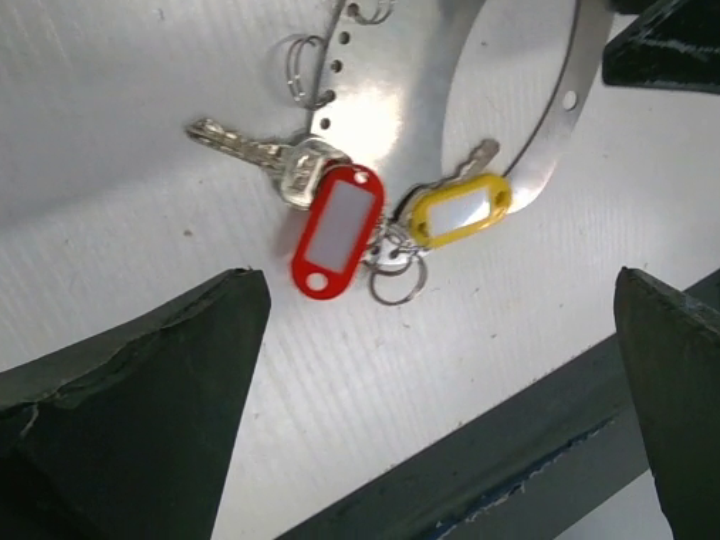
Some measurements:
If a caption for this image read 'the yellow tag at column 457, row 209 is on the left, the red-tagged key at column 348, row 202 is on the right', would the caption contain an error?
Yes.
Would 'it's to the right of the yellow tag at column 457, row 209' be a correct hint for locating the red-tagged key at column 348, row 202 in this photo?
No.
